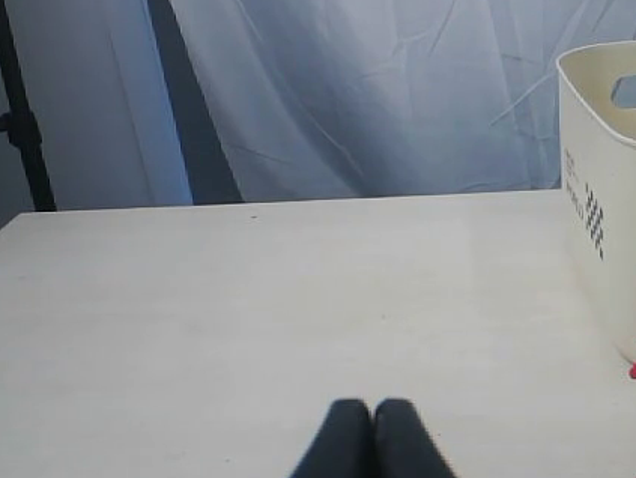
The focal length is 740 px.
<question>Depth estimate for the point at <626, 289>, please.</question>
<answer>approximately 40.3cm</answer>
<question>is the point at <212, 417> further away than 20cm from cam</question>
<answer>yes</answer>
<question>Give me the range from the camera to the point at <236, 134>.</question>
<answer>approximately 99.9cm</answer>
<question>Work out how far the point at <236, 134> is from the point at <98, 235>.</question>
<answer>approximately 34.6cm</answer>
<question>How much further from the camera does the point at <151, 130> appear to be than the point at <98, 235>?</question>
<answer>approximately 39.9cm</answer>
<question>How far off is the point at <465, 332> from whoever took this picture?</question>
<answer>approximately 48.4cm</answer>
